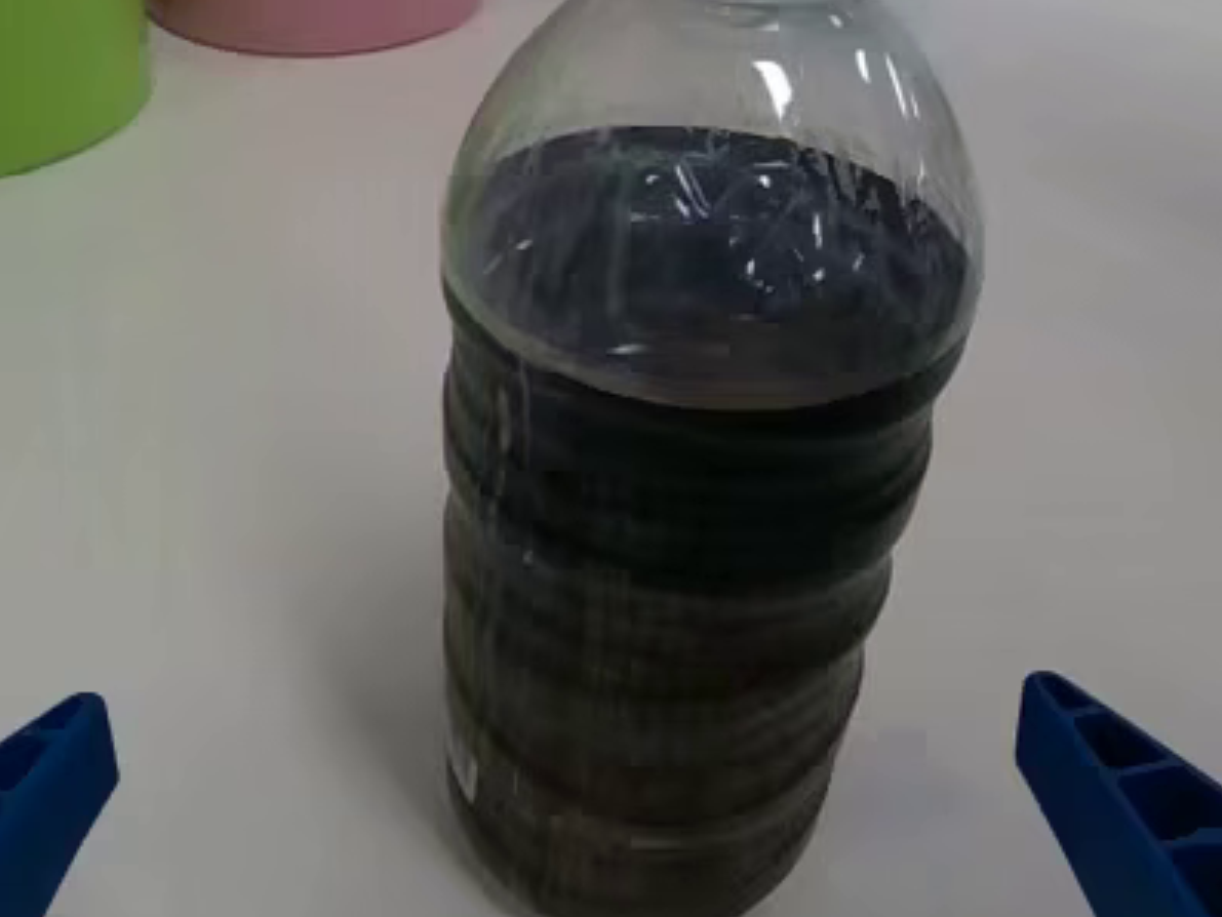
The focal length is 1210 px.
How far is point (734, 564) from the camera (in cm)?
14.6
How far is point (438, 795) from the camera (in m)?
0.22
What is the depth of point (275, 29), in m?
0.48
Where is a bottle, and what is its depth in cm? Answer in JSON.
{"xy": [706, 287], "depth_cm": 12.8}
